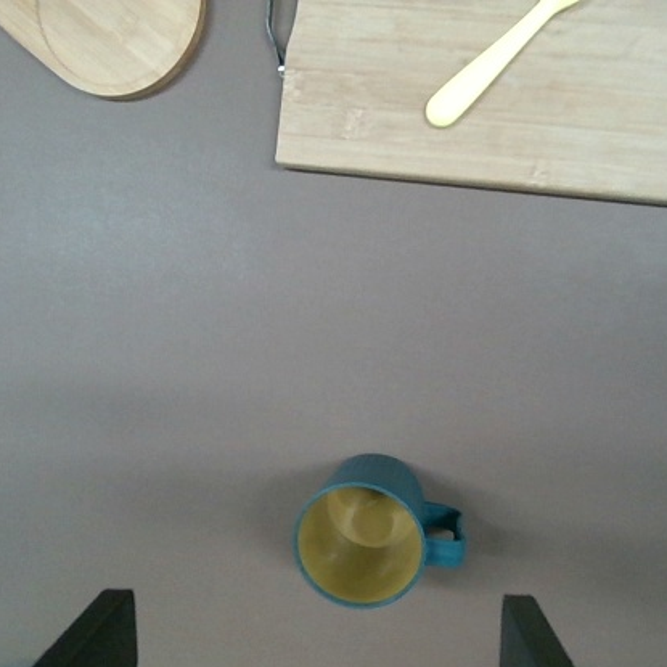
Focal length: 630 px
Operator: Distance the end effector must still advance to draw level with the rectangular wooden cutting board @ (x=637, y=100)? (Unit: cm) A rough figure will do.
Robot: About 27 centimetres
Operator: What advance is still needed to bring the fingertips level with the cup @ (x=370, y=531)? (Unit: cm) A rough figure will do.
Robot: About 30 centimetres
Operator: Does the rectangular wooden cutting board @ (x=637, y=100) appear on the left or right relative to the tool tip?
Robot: Right
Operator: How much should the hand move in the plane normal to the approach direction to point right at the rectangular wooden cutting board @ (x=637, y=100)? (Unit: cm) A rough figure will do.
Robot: 19 centimetres to the right / 23 centimetres up
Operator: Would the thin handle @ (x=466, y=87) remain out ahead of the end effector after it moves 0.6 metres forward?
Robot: Nope
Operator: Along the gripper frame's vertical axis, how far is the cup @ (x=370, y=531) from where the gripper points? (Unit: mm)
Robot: 68 millimetres down
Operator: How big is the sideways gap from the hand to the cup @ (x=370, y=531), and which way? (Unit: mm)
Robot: 19 millimetres to the right
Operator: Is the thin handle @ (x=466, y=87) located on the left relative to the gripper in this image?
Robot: Nope
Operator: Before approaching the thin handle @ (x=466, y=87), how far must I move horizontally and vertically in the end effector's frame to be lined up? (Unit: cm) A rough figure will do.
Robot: 8 centimetres to the right / 24 centimetres up
